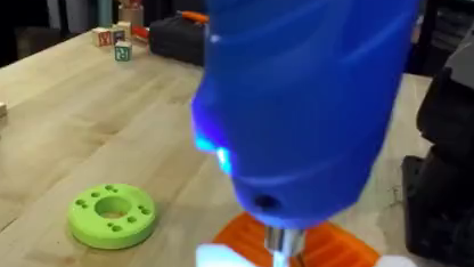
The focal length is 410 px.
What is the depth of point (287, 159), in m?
0.087
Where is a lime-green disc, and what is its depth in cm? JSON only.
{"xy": [112, 215], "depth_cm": 43.3}
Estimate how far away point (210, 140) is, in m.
0.096
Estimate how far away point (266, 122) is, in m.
0.084
